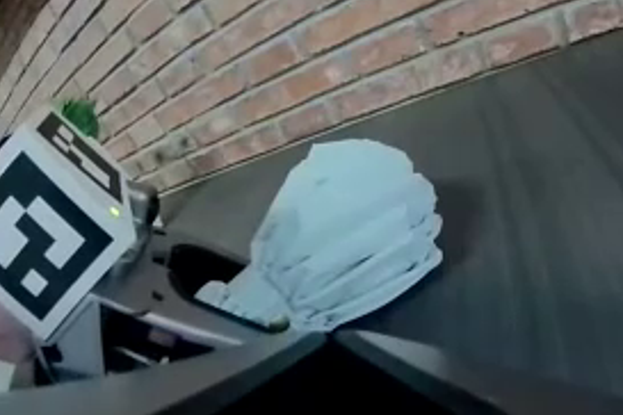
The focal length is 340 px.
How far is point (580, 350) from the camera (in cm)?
13.7
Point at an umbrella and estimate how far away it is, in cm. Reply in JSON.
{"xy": [345, 233], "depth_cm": 20.1}
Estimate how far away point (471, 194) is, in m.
0.280
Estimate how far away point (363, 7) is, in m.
0.478
